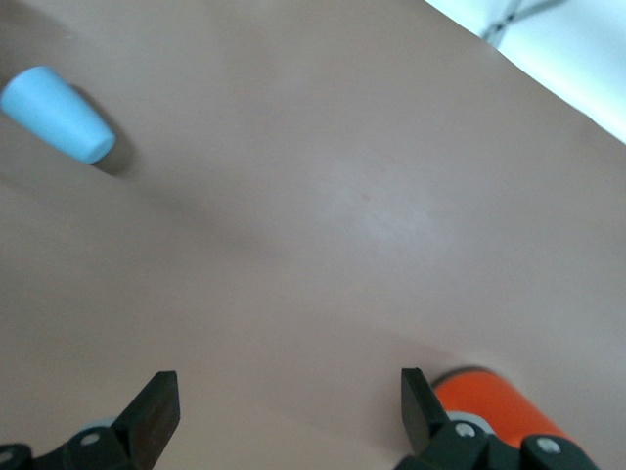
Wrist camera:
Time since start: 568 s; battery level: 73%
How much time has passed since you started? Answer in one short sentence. 568 seconds have passed since I started.
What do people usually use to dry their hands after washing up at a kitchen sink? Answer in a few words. A kitchen towel
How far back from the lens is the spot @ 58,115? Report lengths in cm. 41.0 centimetres
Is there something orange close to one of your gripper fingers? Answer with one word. Yes
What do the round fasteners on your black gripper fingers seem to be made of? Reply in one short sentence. They seem to be made of metal.
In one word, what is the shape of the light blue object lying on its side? Tapered
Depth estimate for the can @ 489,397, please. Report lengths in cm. 52.7 centimetres
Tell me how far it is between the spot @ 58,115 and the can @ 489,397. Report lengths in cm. 64.6 centimetres
